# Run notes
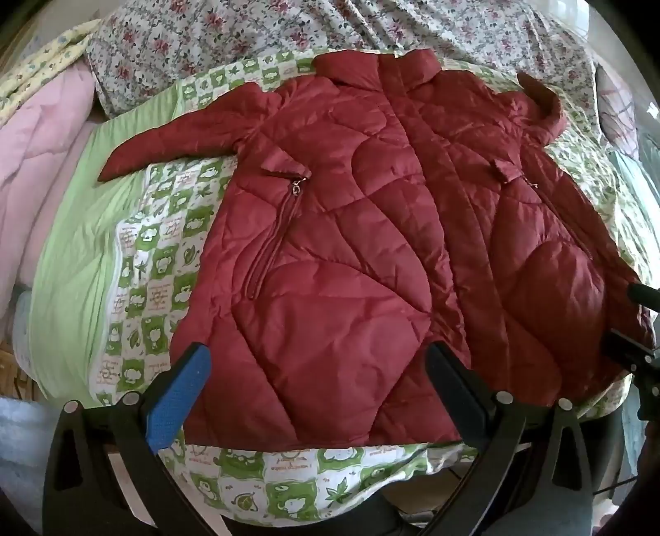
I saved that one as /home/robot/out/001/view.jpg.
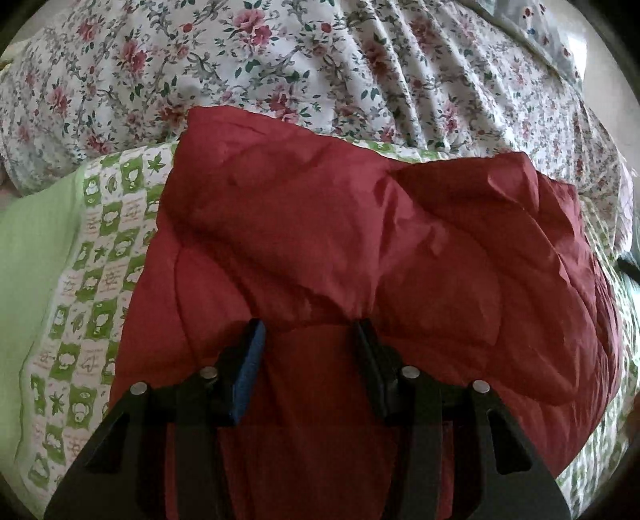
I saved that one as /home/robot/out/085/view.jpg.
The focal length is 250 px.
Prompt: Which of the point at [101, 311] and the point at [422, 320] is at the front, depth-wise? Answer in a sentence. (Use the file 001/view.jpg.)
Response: Of the two, the point at [101, 311] and the point at [422, 320], the one nearest the camera is the point at [422, 320].

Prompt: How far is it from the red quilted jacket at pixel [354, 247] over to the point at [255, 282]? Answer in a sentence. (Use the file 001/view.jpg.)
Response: A string stretched from the red quilted jacket at pixel [354, 247] to the point at [255, 282] would measure 91mm.

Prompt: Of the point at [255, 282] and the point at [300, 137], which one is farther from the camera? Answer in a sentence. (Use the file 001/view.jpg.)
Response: Between the point at [255, 282] and the point at [300, 137], the one that lies farther from the camera is the point at [300, 137].

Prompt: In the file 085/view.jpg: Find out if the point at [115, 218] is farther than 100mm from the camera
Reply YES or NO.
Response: YES.

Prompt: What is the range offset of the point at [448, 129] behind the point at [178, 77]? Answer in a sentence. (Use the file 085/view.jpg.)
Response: Taking the point at [178, 77] as the reference, the point at [448, 129] is farther away by 93mm.

